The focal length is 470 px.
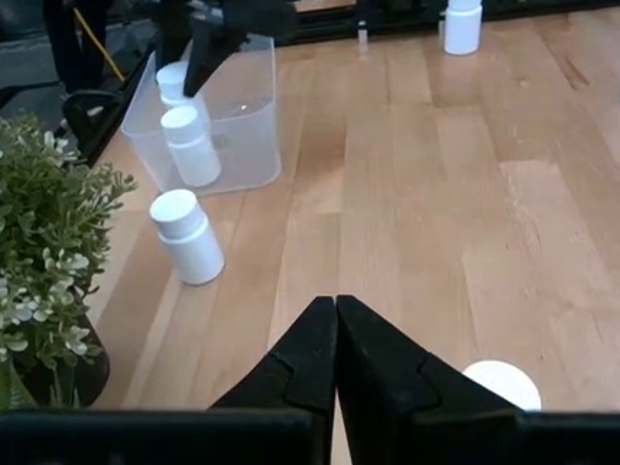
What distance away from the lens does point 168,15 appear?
43.3cm

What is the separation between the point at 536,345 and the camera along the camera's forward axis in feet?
0.968

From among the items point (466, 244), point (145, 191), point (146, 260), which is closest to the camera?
point (466, 244)

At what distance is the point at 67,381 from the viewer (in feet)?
0.739

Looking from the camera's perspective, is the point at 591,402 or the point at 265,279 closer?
the point at 591,402

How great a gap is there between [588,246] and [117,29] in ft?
10.575

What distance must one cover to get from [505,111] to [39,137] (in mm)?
427

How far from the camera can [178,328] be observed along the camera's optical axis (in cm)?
34.4

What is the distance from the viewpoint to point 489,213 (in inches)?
15.20

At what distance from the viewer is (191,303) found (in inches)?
14.19

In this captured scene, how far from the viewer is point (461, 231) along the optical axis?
1.232 ft

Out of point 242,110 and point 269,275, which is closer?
point 269,275

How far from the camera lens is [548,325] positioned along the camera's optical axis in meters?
0.304

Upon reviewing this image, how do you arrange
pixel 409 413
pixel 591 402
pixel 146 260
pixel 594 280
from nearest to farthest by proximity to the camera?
1. pixel 409 413
2. pixel 591 402
3. pixel 594 280
4. pixel 146 260

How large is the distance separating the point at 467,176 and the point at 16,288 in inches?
14.05

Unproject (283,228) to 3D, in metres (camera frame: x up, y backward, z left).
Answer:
(0.003, -0.407, 0.023)

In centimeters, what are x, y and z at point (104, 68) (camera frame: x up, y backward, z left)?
(81.2, -228.0, 101.8)

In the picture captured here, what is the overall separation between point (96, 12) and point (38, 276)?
7.330ft

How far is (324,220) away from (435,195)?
3.87 inches

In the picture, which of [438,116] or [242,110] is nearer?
[438,116]

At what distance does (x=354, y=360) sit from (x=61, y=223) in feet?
0.622

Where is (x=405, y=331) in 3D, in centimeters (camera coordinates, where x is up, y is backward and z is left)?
(-6.6, -31.6, -6.3)

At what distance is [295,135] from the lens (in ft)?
1.680
